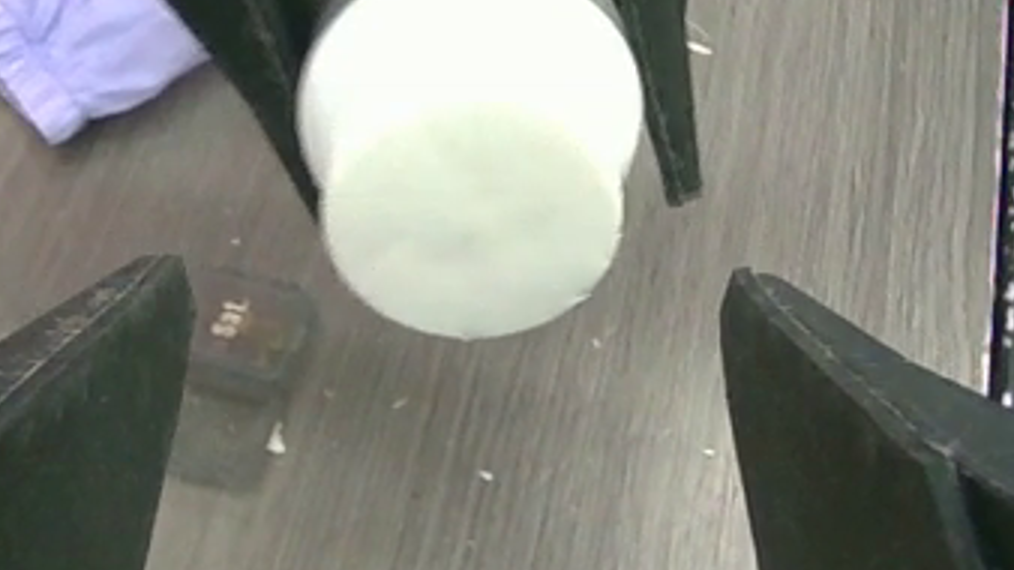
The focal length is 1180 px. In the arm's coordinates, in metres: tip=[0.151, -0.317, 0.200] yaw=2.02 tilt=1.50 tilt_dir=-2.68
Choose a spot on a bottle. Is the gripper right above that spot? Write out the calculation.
Bottle: at (472, 76)
Where the gripper would land: (456, 305)
Error right in the picture ≈ 0.005 m
Error up in the picture ≈ 0.019 m
Picture right, in the arm's axes = (cos(yaw), sin(yaw)) = (cos(2.02), sin(2.02)) = (-0.434, 0.901)
Picture up, in the arm's axes = (-sin(yaw), cos(yaw)) = (-0.901, -0.434)
Move = error right × picture right + error up × picture up = 0.005 × (-0.434, 0.901) + 0.019 × (-0.901, -0.434) = (-0.019, -0.004) m
New position = tip + move = (0.151, -0.317) + (-0.019, -0.004) = (0.132, -0.321) m
Length of the move = √((-0.019)² + (-0.004)²) = 0.019 m
Lined up (within 0.02 m)? 0.019 < 0.02, so yes
